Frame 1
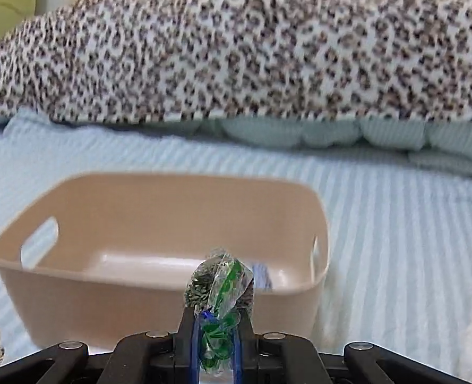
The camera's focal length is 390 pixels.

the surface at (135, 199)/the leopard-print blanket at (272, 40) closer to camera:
The surface at (135, 199).
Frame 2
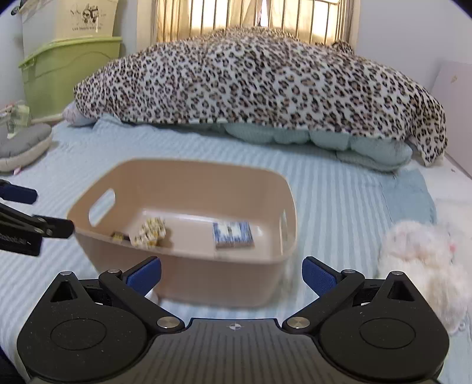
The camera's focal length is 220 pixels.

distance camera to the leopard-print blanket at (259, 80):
22.8 in.
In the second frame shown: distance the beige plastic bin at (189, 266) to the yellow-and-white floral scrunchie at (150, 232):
6.1 in.
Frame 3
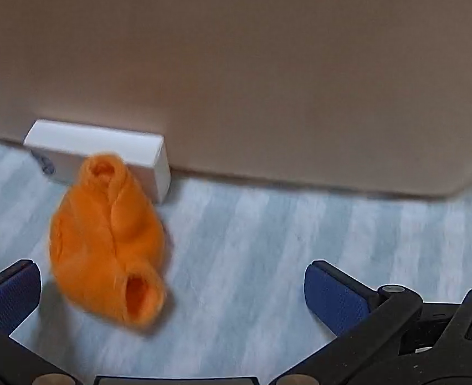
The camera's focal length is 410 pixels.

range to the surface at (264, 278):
6.4 in.
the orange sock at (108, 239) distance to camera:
5.3 in.
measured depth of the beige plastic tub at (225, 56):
4.9 in.
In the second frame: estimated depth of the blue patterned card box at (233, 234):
14.3 in.
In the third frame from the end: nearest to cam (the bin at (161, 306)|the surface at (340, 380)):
The surface at (340, 380).
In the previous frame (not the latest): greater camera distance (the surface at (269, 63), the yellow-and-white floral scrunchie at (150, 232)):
The surface at (269, 63).
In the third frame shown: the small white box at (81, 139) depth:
6.2 in.
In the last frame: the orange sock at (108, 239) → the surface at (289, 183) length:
3.5 in.
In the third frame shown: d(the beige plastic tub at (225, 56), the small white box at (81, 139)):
2.8 in.
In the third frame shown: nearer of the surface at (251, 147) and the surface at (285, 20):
The surface at (285, 20).
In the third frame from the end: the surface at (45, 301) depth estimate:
11.4 in.
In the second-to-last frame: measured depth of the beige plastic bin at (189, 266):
8.2 in.
